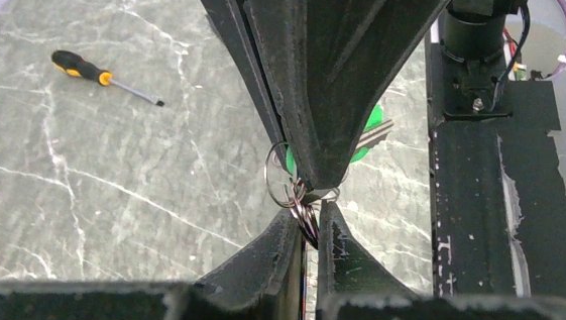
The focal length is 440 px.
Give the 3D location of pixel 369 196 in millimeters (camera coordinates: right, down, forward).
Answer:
(84, 35, 414)

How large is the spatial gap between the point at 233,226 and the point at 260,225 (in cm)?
2.8

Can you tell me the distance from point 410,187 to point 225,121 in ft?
0.75

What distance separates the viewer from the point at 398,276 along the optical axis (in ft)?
1.20

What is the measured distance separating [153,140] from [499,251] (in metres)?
0.39

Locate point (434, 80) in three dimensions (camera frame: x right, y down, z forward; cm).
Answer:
(16.7, -8.8, 46.3)

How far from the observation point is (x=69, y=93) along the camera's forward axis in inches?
24.21

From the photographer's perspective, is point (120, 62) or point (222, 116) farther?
point (120, 62)

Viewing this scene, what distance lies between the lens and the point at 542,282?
326 mm

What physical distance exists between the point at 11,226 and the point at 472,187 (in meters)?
0.49

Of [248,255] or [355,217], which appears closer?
[248,255]

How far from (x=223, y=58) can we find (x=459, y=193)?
0.35 meters

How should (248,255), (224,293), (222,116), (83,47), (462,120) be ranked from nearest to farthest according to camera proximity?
(224,293) < (248,255) < (462,120) < (222,116) < (83,47)

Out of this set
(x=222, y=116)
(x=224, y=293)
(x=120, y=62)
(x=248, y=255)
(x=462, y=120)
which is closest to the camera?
(x=224, y=293)

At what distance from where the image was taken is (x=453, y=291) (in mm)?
345

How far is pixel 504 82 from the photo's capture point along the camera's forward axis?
43.0 cm

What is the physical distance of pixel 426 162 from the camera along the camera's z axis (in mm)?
418

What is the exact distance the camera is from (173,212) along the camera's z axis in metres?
0.46

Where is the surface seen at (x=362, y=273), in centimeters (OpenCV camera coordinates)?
(1.5, 2.2, 8.2)

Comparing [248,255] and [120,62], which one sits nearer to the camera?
[248,255]

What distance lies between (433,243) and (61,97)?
0.52 metres

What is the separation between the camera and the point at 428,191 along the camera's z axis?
40.0 cm

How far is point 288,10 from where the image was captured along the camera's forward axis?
83 millimetres
